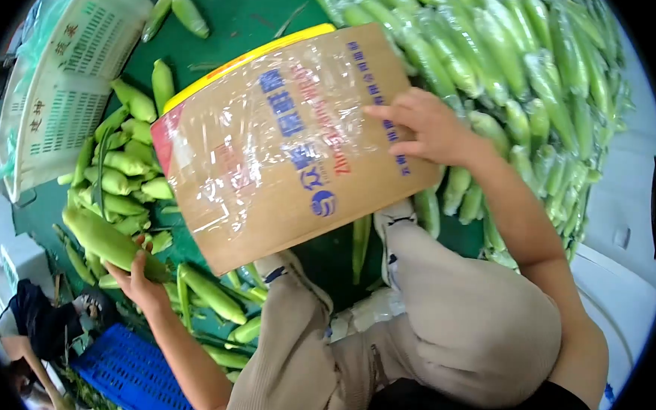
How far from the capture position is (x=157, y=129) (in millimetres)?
298

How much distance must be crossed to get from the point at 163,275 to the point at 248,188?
21.6 cm

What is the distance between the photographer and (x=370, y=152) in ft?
1.127

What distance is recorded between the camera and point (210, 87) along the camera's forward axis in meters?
0.302

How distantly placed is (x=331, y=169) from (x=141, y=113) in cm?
52.8

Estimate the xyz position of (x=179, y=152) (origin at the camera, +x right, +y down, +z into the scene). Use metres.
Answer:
(-0.236, -0.085, 0.308)

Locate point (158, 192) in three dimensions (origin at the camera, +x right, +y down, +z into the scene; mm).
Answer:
(-439, -34, 483)

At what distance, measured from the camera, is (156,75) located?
39.3 cm

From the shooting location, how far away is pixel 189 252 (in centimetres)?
56.8

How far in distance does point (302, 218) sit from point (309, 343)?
0.637 feet

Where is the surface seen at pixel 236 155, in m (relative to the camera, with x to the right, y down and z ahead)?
(-0.134, -0.074, 0.317)

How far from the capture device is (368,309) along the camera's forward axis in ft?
1.842

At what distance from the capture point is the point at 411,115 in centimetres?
27.9

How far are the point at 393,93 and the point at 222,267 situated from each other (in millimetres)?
402

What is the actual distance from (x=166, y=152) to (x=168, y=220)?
1.116 feet

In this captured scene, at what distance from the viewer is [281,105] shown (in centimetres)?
31.5

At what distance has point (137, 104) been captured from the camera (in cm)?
41.7

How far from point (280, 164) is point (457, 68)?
0.394 m
